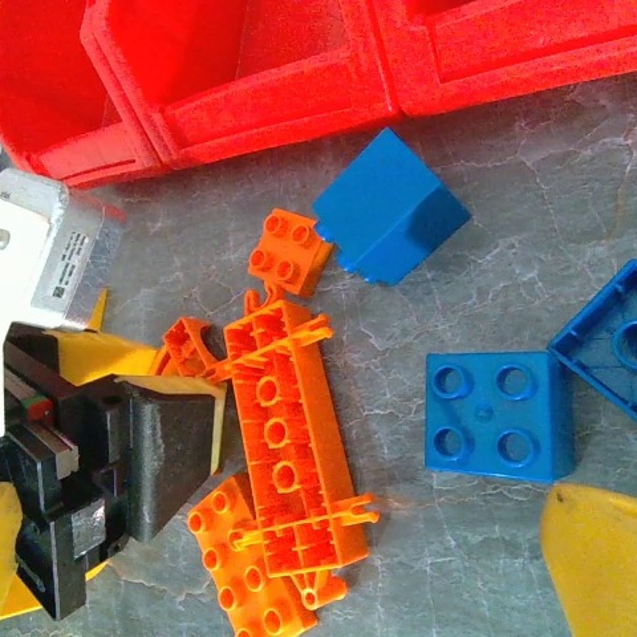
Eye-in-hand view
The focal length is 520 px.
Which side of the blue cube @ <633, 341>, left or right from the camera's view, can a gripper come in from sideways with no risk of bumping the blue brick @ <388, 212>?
right
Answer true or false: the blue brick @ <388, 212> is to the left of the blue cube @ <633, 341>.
true
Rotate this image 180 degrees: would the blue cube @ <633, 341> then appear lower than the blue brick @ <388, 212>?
no
